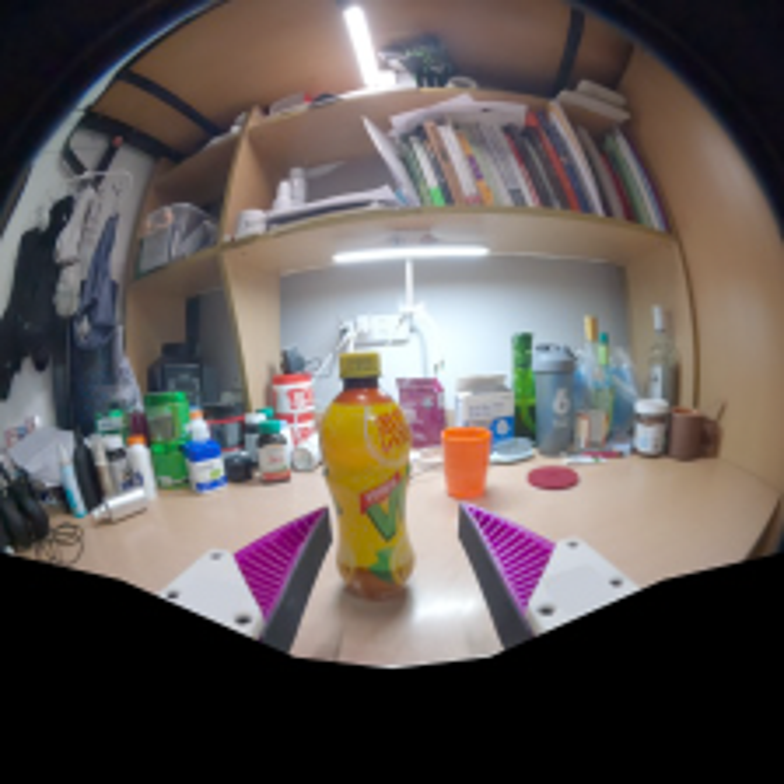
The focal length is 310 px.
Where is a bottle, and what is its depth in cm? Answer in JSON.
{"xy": [365, 474], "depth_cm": 19.8}
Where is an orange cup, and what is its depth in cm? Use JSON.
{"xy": [467, 456], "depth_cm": 40.9}
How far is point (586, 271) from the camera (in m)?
0.74
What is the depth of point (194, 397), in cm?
62.7
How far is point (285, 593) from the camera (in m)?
0.08
